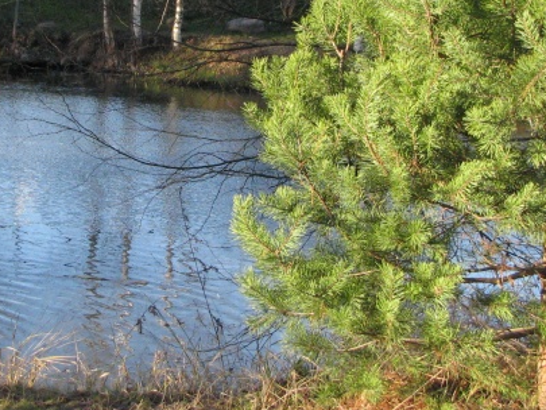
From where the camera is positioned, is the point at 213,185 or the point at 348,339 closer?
the point at 348,339

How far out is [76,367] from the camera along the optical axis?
7.26 metres

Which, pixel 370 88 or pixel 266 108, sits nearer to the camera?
pixel 370 88

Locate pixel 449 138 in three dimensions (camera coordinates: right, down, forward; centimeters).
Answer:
(73, -28, 449)

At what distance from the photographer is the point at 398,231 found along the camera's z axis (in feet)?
14.7

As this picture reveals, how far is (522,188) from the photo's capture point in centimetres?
445

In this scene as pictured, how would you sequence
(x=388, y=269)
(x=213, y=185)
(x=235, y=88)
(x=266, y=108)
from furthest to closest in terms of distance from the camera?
(x=235, y=88), (x=213, y=185), (x=266, y=108), (x=388, y=269)

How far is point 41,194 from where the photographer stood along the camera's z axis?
1356 cm

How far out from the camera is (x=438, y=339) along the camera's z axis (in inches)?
170

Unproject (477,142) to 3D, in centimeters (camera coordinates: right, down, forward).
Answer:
(86, -27, 452)

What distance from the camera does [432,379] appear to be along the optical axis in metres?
5.12

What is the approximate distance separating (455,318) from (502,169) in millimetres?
727

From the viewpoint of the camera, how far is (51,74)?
87.1 feet

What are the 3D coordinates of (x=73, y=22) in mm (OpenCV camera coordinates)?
(-5587, -5112, 29381)

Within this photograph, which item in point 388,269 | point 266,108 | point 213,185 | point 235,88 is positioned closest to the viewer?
point 388,269

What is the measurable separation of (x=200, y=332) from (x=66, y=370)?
150 cm

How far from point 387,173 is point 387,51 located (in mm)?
778

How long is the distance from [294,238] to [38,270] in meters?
6.27

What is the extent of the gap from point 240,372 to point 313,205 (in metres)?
2.67

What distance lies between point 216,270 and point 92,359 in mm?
2518

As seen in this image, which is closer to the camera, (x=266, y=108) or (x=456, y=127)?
(x=456, y=127)

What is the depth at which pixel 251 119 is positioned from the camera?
5411 mm

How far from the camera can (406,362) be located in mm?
4706
